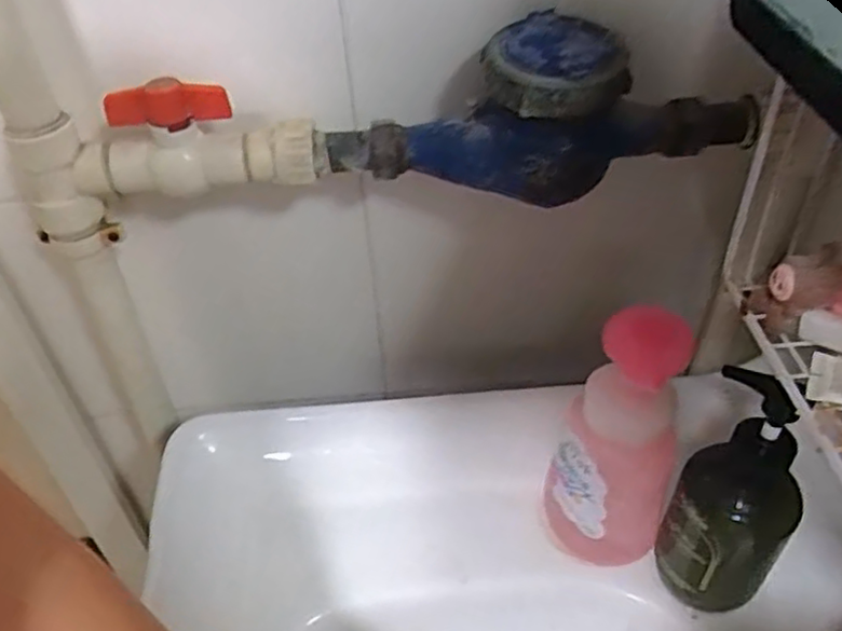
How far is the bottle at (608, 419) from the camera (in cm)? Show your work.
Endpoints: (657, 307), (585, 562)
True span ≈ 15.7 cm
Span in the image = √((657 − 585)² + (562 − 307)²) = 265 px
Focal length ≈ 730 px
Distance from the camera = focal length × true span / span in the image = 730 × 15.7 / 265 = 43.2 cm
